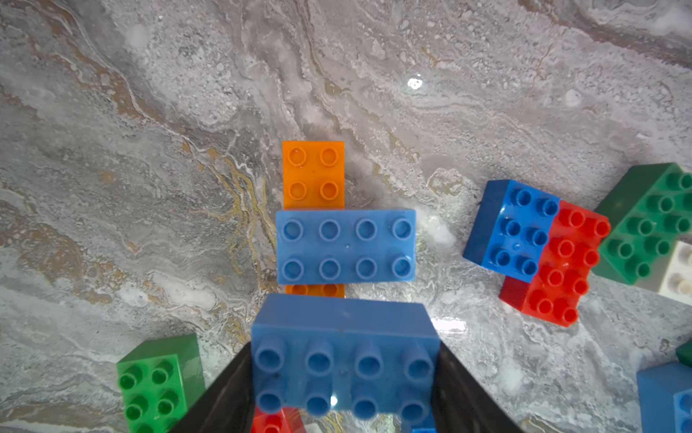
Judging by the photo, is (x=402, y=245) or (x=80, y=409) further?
(x=80, y=409)

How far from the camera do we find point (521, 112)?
149 millimetres

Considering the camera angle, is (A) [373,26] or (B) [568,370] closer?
(A) [373,26]

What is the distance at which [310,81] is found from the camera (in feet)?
0.461

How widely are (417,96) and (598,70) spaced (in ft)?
0.378

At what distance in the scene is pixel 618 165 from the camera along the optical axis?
155 millimetres

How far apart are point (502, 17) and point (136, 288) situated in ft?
0.868

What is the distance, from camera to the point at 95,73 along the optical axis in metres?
0.133

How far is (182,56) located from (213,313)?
13.9cm

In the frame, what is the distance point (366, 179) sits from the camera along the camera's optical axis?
0.480 feet

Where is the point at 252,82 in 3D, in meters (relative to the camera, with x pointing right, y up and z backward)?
(-0.052, 0.070, -0.139)

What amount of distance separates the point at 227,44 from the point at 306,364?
155 mm

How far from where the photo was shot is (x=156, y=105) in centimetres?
13.6

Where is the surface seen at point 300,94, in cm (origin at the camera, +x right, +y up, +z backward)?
(-2.5, 6.4, -14.1)

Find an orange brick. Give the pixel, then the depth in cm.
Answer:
(313, 175), 12.4 cm

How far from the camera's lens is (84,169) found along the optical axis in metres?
0.137

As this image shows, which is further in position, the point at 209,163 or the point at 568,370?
the point at 568,370

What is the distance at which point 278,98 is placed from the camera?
0.140 meters
